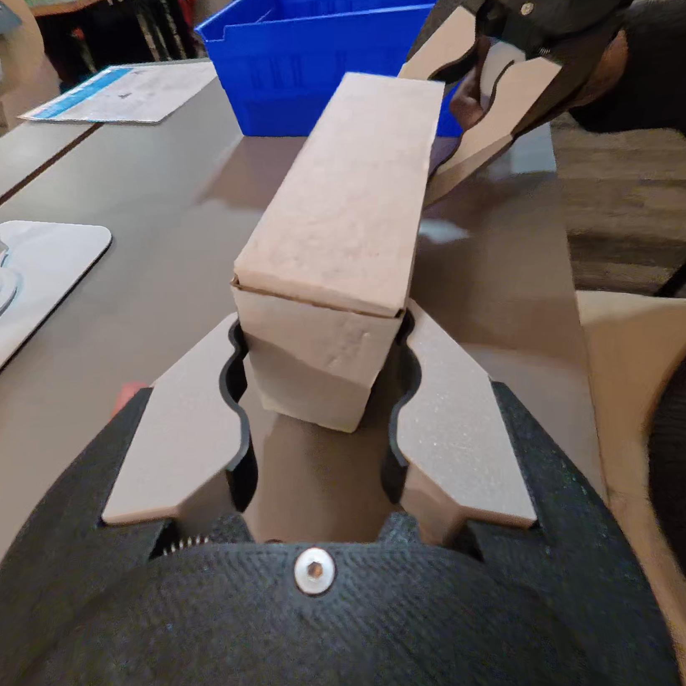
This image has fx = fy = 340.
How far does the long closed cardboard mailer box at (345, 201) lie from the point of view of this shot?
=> The long closed cardboard mailer box at (345, 201) sits about 11.9 centimeters away.
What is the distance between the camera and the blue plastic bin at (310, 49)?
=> Looks like 30.8 centimeters.
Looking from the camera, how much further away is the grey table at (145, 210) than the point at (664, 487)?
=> Just about 11.3 centimeters.
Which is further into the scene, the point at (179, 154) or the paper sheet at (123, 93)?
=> It's the paper sheet at (123, 93).
